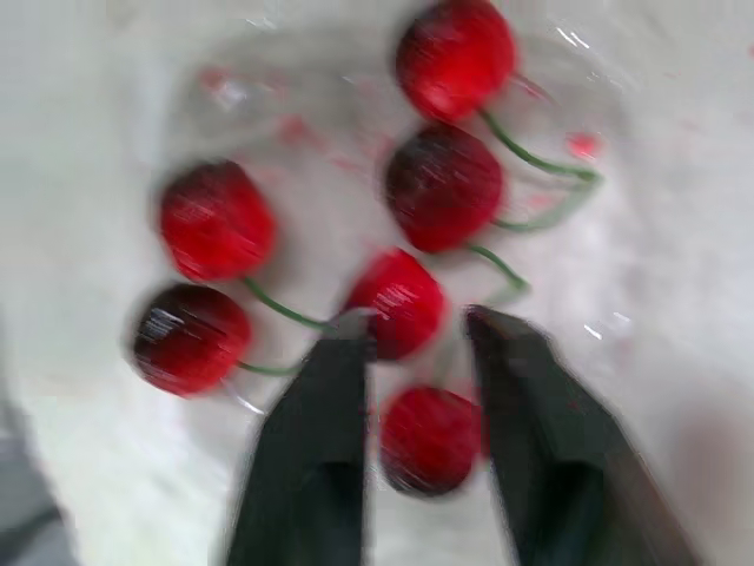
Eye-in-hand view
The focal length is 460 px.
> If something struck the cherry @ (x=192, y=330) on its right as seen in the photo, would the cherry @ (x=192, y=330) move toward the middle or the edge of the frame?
The edge.
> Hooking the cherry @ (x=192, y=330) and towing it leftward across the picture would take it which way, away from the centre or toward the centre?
Away from the centre.
